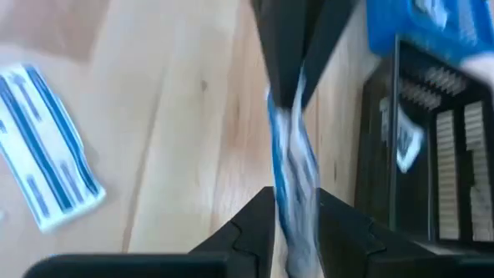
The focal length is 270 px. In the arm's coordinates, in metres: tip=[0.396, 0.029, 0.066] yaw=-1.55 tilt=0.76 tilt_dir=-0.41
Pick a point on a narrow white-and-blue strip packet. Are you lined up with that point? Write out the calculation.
Narrow white-and-blue strip packet: pixel (42, 146)
Spot straight below the gripper: (240, 213)
Error right in the picture ≈ -0.112 m
Error up in the picture ≈ 0.031 m
Picture right, in the arm's axes = (cos(yaw), sin(yaw)) = (cos(-1.55), sin(-1.55)) = (0.021, -1.000)
Picture up, in the arm's axes = (-sin(yaw), cos(yaw)) = (1.000, 0.021)
Move = error right × picture right + error up × picture up = -0.112 × (0.021, -1.000) + 0.031 × (1.000, 0.021) = (0.029, 0.113) m
Goal = tip + move = (0.396, 0.029) + (0.029, 0.113) = (0.425, 0.142) m
Distance to move = √(0.029² + 0.113²) = 0.117 m
Lined up (within 0.02 m)? 0.117 ≥ 0.02, so no
